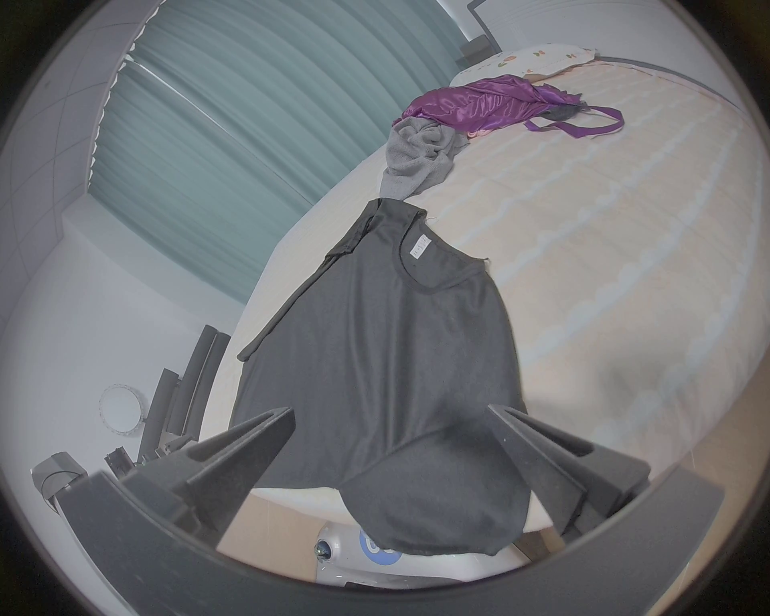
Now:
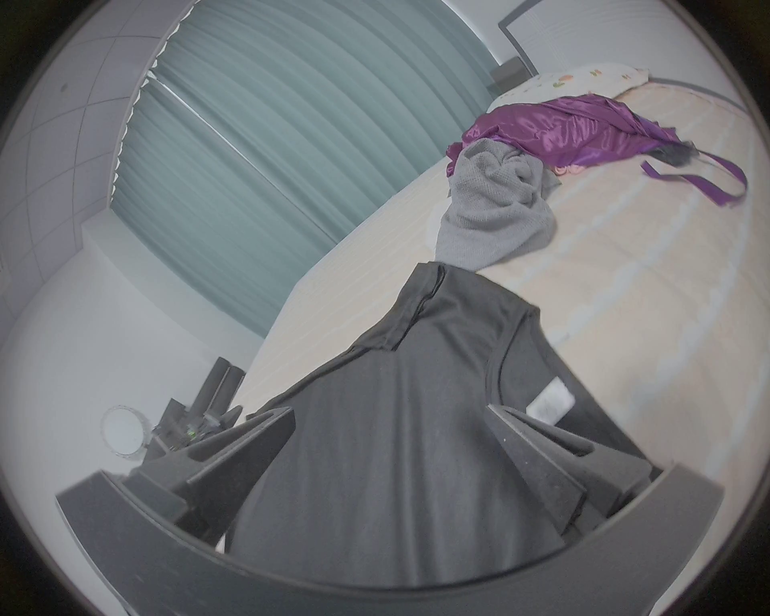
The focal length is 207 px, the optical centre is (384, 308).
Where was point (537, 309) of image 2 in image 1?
[425, 211]
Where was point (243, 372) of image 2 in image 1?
[229, 336]
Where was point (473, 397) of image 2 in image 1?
[387, 255]
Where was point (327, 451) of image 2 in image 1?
[308, 317]
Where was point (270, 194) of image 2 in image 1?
[248, 162]
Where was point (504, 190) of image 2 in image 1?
[417, 149]
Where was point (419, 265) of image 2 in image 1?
[369, 202]
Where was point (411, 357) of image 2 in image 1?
[360, 251]
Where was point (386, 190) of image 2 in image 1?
[358, 155]
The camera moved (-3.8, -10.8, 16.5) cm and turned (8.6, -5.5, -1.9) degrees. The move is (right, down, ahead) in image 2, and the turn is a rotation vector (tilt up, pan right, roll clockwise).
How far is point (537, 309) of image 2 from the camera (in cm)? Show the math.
Match in image 1: (425, 211)
Lens distortion: too large to triangulate
Estimated depth ≈ 16.5 cm
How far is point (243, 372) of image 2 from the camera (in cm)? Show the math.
Match in image 1: (229, 336)
Lens distortion: too large to triangulate
Estimated depth ≈ 196.0 cm
